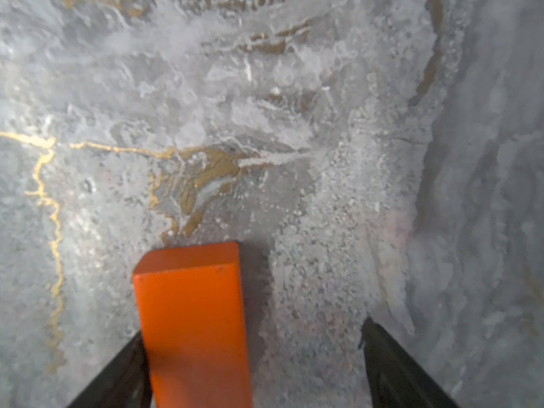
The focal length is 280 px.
lateral/vertical alignment correction for the orange block at (193, 328)
Answer in a sentence.
Lining the jaws up with the orange block at (193, 328) requires a translation of 0.019 meters left and 0.022 meters up.
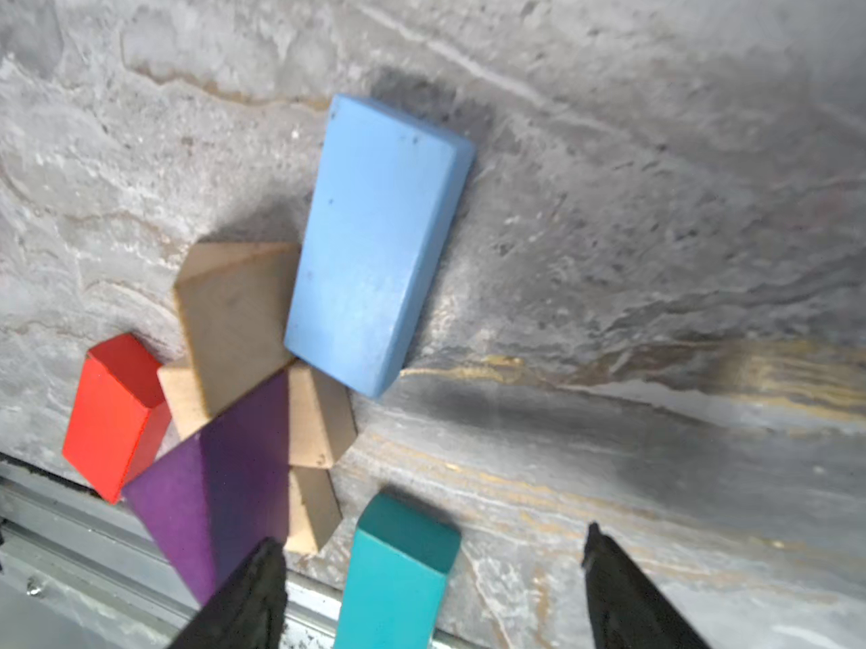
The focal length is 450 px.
lateral/vertical alignment correction for the light blue block at (379, 246)
Answer in a sentence.
Lining the jaws up with the light blue block at (379, 246) requires a translation of 0.014 meters left and 0.053 meters up.
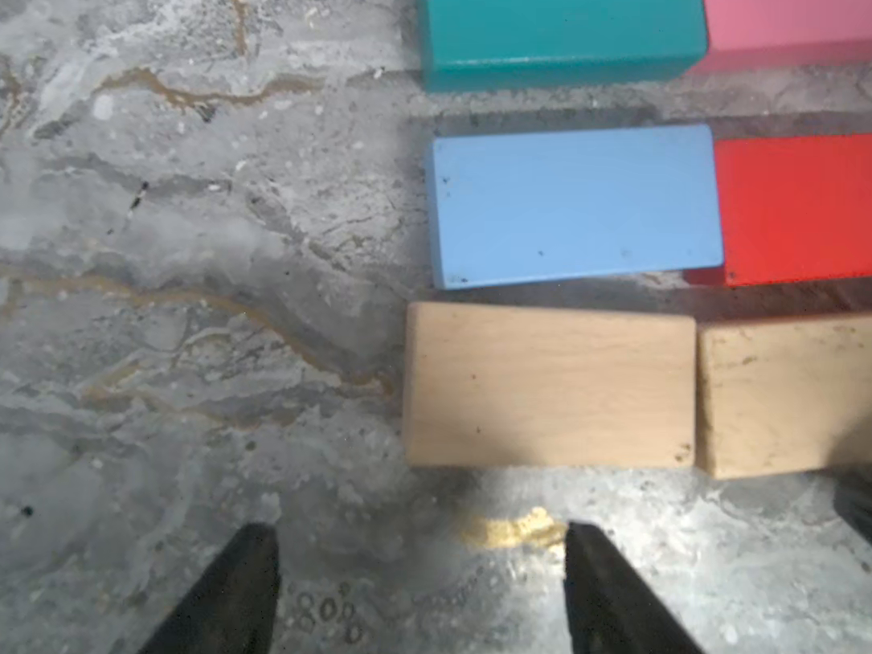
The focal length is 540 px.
lateral/vertical alignment correction for the building blocks at (838, 203)
Answer in a sentence.
Lining the jaws up with the building blocks at (838, 203) requires a translation of 0.090 meters right and 0.044 meters up.
